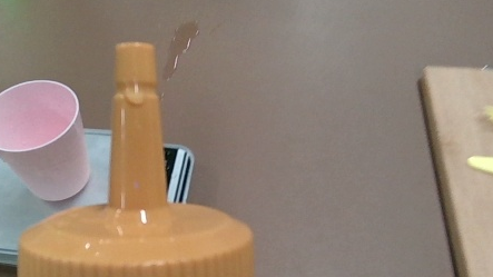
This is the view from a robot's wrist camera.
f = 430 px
Input: check: width of the cup < 20 centimeters?
Options: Yes | No
Output: Yes
